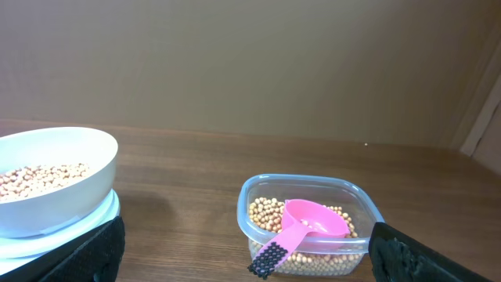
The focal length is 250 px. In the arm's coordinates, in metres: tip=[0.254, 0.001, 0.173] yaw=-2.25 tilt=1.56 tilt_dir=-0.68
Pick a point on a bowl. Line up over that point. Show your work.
Bowl: pixel (39, 215)
Going straight down, the gripper lands: below the image
Error right in the image ≈ -0.192 m
Error up in the image ≈ 0.116 m
Image right, in the arm's axes = (cos(yaw), sin(yaw)) = (cos(-2.25), sin(-2.25)) = (-0.628, -0.778)
Image up, in the arm's axes = (-sin(yaw), cos(yaw)) = (0.778, -0.628)
Move = error right × image right + error up × image up = -0.192 × (-0.628, -0.778) + 0.116 × (0.778, -0.628) = (0.211, 0.077) m
New position = tip + move = (0.254, 0.001) + (0.211, 0.077) = (0.465, 0.078) m
Length of the move = √(0.211² + 0.077²) = 0.225 m
Lined up to begin with (within 0.02 m)? 0.225 ≥ 0.02, so no
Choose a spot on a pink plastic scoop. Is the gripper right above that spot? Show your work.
Pink plastic scoop: pixel (308, 218)
Going straight down, the gripper lands: below the image
Error right in the image ≈ 0.086 m
Error up in the image ≈ 0.175 m
Image right, in the arm's axes = (cos(yaw), sin(yaw)) = (cos(-2.25), sin(-2.25)) = (-0.628, -0.778)
Image up, in the arm's axes = (-sin(yaw), cos(yaw)) = (0.778, -0.628)
Move = error right × image right + error up × image up = 0.086 × (-0.628, -0.778) + 0.175 × (0.778, -0.628) = (0.082, -0.177) m
New position = tip + move = (0.254, 0.001) + (0.082, -0.177) = (0.336, -0.176) m
Length of the move = √(0.082² + (-0.177)²) = 0.195 m
Lined up (within 0.02 m)? 0.195 ≥ 0.02, so no
